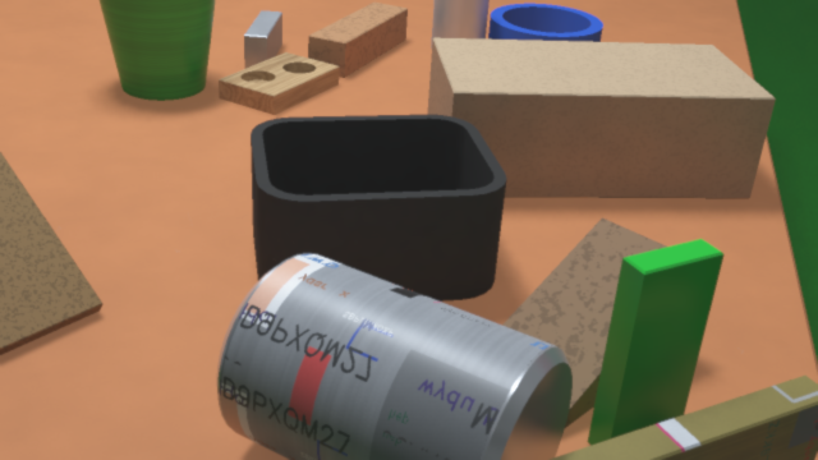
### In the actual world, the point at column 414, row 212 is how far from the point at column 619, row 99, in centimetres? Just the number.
17.2

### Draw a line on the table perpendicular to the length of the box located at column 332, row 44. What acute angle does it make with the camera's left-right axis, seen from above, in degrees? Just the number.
23

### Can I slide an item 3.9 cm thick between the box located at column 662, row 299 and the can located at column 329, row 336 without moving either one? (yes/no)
No.

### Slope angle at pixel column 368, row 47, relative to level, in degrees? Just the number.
90

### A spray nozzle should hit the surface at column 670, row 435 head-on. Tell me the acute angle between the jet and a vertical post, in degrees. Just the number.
0

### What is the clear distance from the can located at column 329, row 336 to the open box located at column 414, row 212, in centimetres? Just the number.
5.1

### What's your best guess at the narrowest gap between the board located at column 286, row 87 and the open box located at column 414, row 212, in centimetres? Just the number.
14.3

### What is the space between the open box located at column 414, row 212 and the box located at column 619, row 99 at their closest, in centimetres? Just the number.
1.6

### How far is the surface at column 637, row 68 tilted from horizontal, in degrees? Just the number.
0

